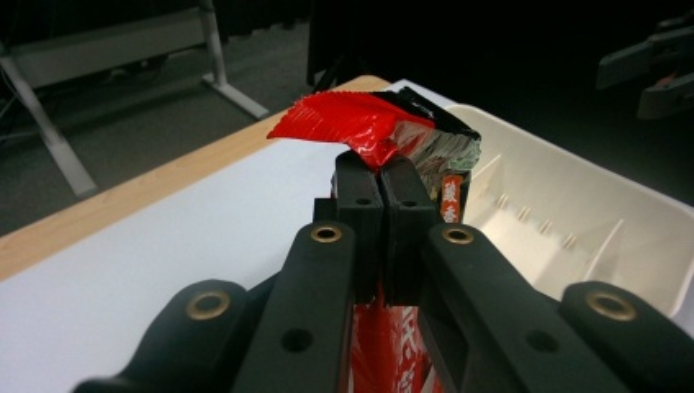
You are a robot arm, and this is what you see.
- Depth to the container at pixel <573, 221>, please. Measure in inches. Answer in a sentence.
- The distance from the camera to the container at pixel <573, 221> is 13.8 inches.
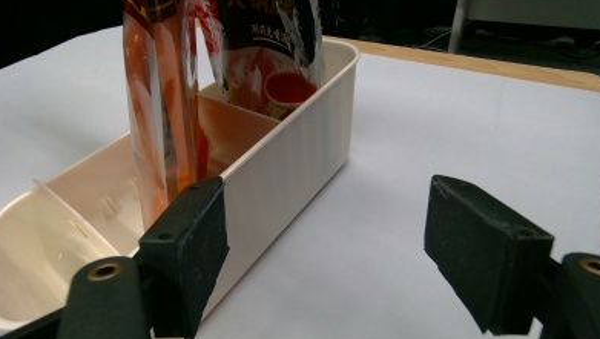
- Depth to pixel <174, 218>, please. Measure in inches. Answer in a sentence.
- The distance from the camera to pixel <174, 218> is 3.0 inches.
